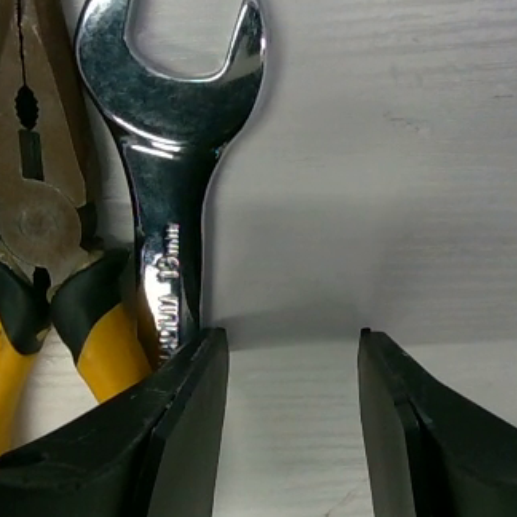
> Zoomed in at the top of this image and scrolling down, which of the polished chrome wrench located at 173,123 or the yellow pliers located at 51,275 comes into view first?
The polished chrome wrench
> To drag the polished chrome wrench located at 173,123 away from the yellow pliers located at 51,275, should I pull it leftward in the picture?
No
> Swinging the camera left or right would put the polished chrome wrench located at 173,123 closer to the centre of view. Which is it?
Left
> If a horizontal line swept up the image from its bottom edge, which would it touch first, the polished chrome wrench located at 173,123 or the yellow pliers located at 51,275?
The yellow pliers
